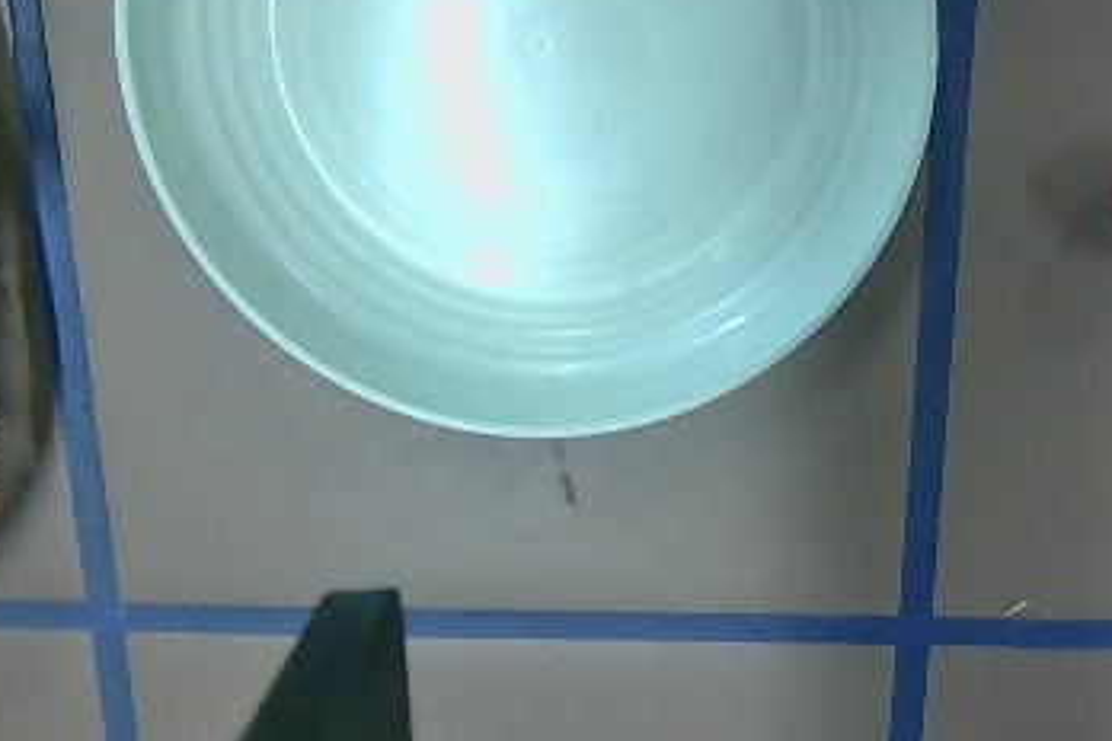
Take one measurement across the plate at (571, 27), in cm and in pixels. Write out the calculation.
Actual size ≈ 19.7 cm
Edge pixels: (116, 27), (934, 27)
Apparent size = 934 - 116 = 818 px
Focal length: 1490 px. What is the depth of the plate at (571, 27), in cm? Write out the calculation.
Depth = focal length * actual size / apparent size = 1490 * 19.7 / 818 = 35.9 cm
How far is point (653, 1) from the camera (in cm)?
37.7
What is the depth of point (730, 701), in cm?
45.3
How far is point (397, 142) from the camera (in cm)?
38.7
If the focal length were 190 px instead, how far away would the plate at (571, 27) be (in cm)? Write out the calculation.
Depth = focal length * actual size / apparent size = 190 * 19.7 / 818 = 4.6 cm
